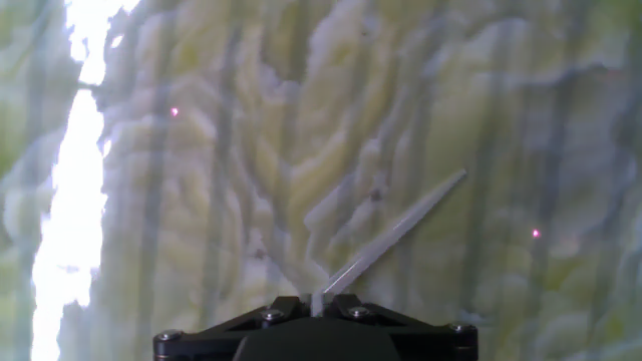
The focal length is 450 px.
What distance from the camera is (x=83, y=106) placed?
0.280 meters

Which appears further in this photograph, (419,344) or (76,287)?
(76,287)

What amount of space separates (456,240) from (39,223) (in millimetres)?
261

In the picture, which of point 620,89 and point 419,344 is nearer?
point 419,344

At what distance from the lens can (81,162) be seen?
0.929ft

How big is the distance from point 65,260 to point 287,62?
0.187m

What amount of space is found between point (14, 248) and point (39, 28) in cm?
13.9

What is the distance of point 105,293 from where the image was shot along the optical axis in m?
0.289

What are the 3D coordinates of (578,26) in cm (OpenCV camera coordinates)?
(14.8, -8.7, 26.4)

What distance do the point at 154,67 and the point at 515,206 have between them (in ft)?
0.766

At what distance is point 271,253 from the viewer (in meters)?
0.283

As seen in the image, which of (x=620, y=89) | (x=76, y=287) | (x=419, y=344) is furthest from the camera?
(x=76, y=287)

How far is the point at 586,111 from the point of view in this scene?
26.8cm

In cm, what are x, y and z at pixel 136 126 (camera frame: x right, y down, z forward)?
(-11.5, -3.0, 28.0)

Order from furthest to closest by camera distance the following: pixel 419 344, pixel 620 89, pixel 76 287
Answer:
pixel 76 287
pixel 620 89
pixel 419 344

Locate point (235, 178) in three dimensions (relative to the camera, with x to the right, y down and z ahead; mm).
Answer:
(-55, 2, 280)

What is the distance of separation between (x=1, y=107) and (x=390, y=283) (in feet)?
0.871

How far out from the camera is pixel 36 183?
285 mm

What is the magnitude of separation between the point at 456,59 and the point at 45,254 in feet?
0.925

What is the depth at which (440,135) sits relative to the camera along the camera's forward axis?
273mm

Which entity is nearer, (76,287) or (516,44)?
(516,44)

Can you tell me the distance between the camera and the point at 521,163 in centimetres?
27.2

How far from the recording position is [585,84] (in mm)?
267
